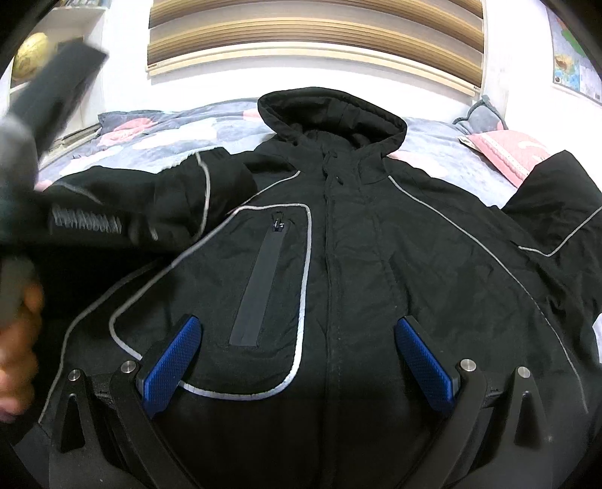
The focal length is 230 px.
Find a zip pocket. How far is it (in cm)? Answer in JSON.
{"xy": [251, 311], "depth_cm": 12.1}
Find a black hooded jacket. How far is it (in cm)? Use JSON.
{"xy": [300, 391], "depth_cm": 8.6}
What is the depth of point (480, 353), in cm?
9.3
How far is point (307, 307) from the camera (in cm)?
12.4
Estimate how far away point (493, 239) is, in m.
0.189
